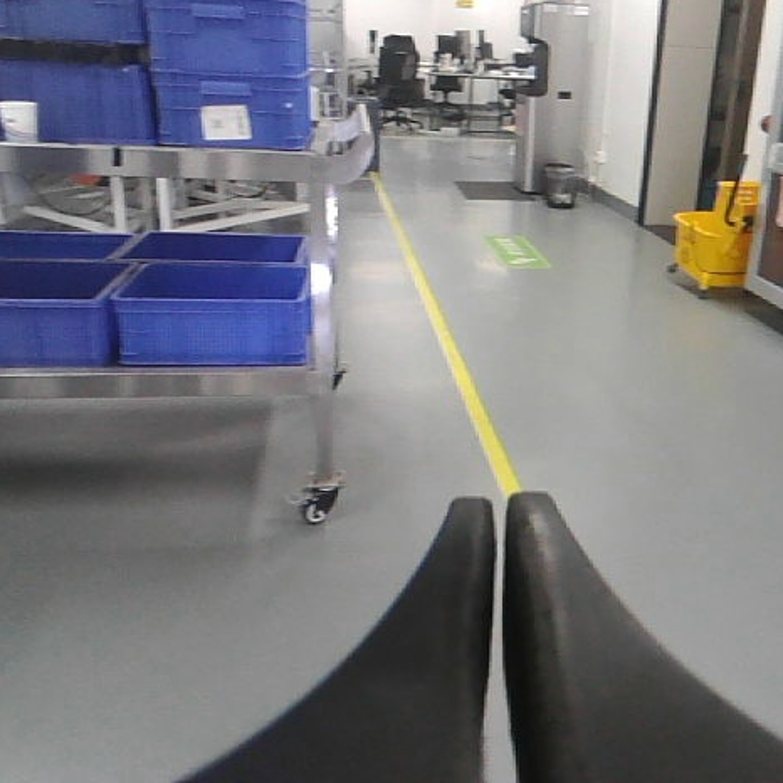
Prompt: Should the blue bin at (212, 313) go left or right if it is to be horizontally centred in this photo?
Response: Right

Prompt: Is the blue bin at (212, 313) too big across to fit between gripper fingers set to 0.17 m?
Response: Yes

